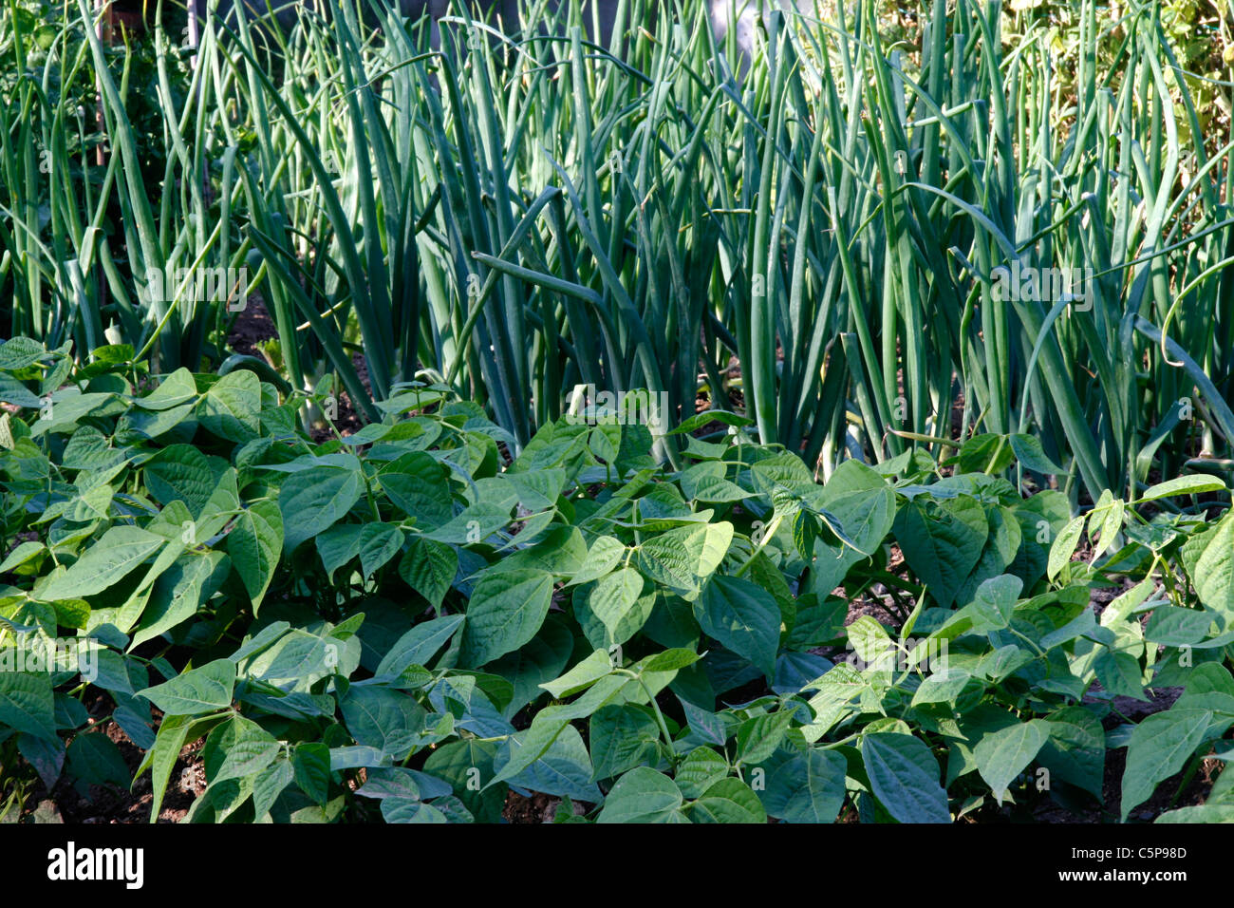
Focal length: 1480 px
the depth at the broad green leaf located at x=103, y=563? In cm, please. about 108.2 centimetres
